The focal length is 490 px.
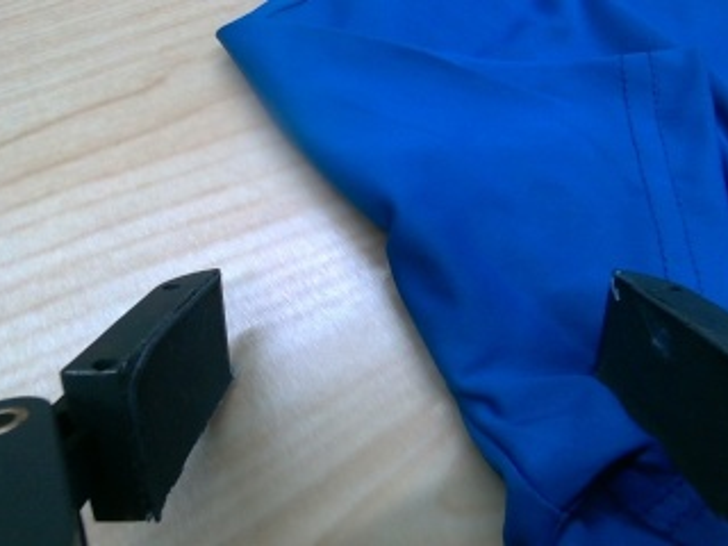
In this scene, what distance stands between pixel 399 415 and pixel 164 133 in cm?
9.3

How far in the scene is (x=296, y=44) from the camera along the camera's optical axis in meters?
0.127

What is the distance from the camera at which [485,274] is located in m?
0.096

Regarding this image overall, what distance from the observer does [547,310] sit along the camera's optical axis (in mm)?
95

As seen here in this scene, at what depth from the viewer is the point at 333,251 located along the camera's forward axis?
115 mm

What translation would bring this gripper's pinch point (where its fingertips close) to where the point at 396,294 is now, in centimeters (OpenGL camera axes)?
(-0.3, 0.2, 0.7)

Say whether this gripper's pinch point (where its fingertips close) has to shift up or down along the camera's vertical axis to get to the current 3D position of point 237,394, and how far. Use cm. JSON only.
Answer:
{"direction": "down", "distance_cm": 1.8}

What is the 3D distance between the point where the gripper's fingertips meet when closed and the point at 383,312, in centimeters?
0.8

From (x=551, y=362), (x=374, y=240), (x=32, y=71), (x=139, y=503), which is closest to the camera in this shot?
(x=139, y=503)

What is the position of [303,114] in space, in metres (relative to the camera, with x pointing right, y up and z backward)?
(-0.015, 0.040, -0.126)

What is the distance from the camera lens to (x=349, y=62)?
12.6cm

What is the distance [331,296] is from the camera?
0.361ft

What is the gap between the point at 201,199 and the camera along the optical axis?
0.121 m

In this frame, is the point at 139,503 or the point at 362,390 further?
the point at 362,390

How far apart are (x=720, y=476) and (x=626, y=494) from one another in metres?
0.019

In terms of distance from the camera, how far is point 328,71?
0.123m

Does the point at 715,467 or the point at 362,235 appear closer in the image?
the point at 715,467

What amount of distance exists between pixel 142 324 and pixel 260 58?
0.091 meters

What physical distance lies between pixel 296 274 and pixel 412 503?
0.053 m

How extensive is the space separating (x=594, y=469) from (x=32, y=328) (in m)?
0.114

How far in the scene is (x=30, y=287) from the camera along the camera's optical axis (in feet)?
0.359

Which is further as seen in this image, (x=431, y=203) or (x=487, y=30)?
(x=487, y=30)

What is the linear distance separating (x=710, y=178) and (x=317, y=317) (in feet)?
0.308

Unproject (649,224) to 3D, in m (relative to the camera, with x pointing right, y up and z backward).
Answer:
(0.061, 0.010, -0.105)

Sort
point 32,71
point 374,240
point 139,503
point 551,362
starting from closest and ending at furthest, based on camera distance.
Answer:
point 139,503, point 551,362, point 374,240, point 32,71

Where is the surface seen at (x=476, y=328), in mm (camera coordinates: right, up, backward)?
(21, -10, -92)

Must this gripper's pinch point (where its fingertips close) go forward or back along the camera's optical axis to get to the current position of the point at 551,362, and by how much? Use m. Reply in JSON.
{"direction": "back", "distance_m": 0.021}
